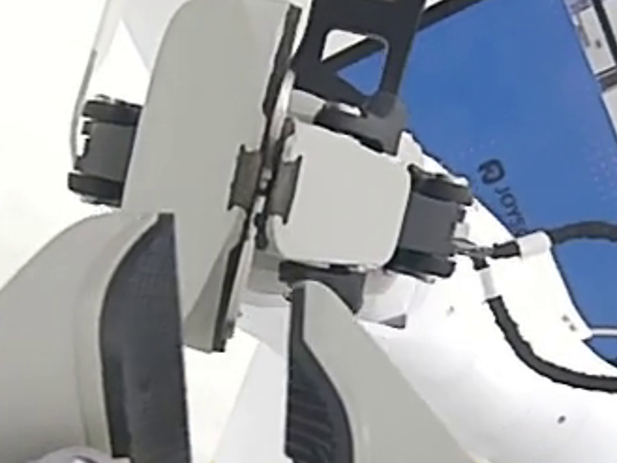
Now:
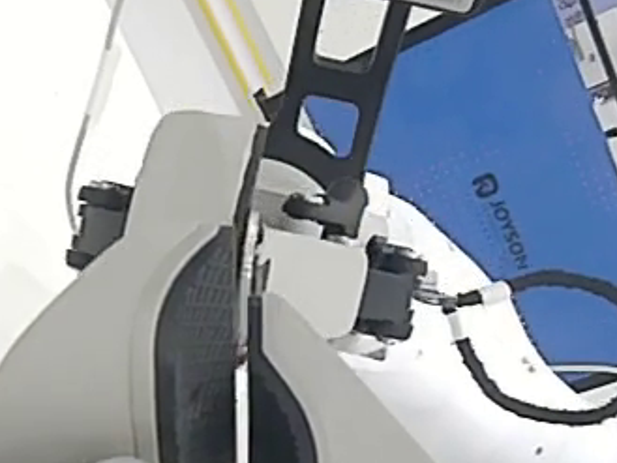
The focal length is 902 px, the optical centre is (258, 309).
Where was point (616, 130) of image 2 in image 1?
out of view
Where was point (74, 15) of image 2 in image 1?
out of view
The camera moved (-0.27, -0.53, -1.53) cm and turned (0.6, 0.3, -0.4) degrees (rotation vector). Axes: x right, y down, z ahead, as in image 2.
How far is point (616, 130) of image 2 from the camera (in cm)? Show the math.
In image 1: out of view, so can't triangulate
Estimated depth ≈ 302.6 cm
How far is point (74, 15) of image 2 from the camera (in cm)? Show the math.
In image 1: out of view, so can't triangulate
Estimated depth ≈ 67.1 cm
